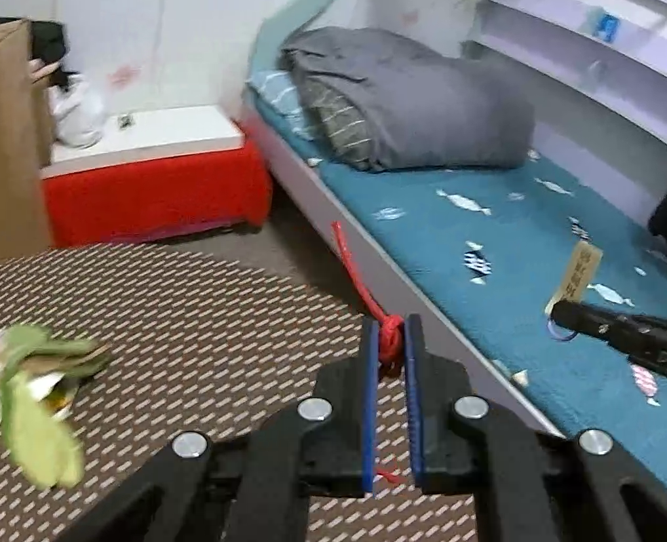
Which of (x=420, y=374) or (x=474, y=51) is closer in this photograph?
(x=420, y=374)

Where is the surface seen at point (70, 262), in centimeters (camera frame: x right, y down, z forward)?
(-25.1, -0.1, 32.3)

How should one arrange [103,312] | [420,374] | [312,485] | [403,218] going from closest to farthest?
[312,485] → [420,374] → [103,312] → [403,218]

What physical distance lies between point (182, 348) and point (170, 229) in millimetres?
1105

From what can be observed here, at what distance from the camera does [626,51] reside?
1.12 metres

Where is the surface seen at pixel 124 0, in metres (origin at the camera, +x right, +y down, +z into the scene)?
(-0.732, -0.851, 0.978)

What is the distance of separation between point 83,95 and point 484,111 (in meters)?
1.32

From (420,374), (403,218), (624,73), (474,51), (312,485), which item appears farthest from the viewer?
(474,51)

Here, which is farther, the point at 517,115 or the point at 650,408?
the point at 517,115

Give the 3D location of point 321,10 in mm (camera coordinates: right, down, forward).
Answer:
(-76, -998, 1329)

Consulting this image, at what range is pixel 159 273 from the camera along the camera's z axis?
1.123ft

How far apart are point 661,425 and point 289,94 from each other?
4.805ft

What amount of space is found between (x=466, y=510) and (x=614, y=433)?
567 mm

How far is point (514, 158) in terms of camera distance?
54.22 inches

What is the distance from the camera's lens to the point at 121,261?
1.121 ft

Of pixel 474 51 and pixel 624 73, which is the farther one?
pixel 474 51

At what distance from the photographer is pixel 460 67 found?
127.3 centimetres

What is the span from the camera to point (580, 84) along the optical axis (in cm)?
131.7

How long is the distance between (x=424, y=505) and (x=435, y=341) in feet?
2.06

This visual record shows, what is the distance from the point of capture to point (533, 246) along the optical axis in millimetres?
1032

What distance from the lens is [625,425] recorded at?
59.0 cm

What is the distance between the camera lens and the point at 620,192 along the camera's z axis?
1372 millimetres

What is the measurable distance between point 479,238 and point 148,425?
3.094ft
